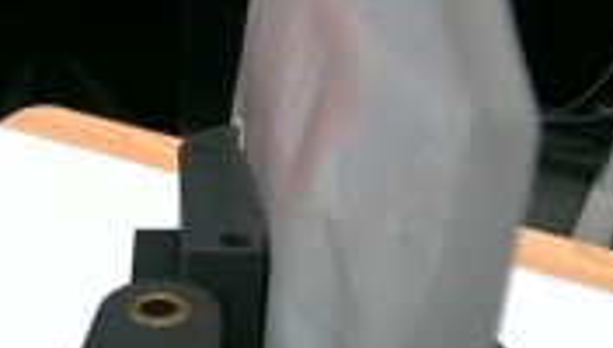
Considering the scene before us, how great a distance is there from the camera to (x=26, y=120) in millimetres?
550

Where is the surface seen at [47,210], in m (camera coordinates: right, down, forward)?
(-0.149, 0.021, 0.420)

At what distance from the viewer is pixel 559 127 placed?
1.971 meters

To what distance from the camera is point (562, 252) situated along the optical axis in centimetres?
45.6

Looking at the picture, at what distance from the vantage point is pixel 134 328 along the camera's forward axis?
0.069 metres

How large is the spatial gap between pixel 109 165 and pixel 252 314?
399 mm

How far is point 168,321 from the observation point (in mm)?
71

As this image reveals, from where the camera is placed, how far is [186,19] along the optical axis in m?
1.440

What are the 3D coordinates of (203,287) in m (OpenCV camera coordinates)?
(-0.012, 0.013, 0.084)

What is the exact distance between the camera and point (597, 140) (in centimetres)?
196.0

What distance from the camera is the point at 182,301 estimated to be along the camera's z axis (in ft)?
0.242

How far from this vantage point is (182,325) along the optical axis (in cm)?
7.0

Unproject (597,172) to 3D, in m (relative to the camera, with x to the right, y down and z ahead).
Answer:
(0.642, -0.005, 1.839)
